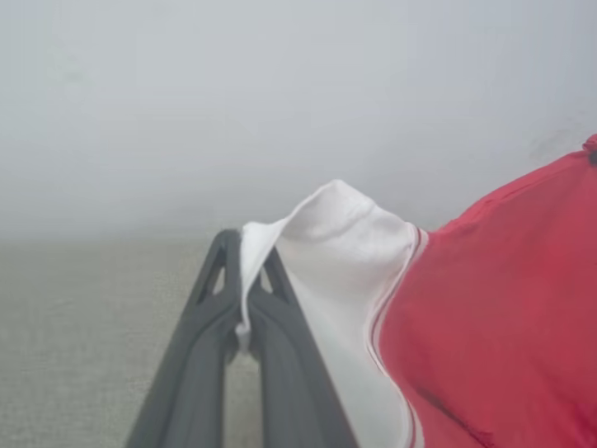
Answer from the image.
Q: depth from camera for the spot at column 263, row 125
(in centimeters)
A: 60.2 cm
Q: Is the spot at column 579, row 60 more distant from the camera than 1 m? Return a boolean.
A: False
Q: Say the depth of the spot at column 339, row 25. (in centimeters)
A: 55.9 cm
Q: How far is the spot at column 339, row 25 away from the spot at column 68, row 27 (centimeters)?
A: 35.5 cm
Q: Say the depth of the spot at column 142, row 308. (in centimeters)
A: 38.5 cm
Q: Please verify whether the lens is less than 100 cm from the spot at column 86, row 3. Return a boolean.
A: True
